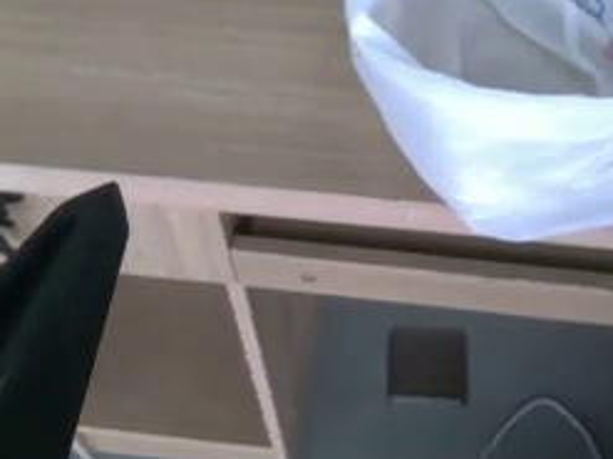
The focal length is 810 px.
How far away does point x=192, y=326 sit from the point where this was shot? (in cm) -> 104.0
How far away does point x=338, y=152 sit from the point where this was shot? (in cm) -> 48.1
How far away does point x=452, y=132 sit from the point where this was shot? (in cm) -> 37.7
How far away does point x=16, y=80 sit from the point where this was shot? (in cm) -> 52.4
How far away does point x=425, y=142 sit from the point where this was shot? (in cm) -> 39.4
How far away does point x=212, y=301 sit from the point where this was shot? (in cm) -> 106.3
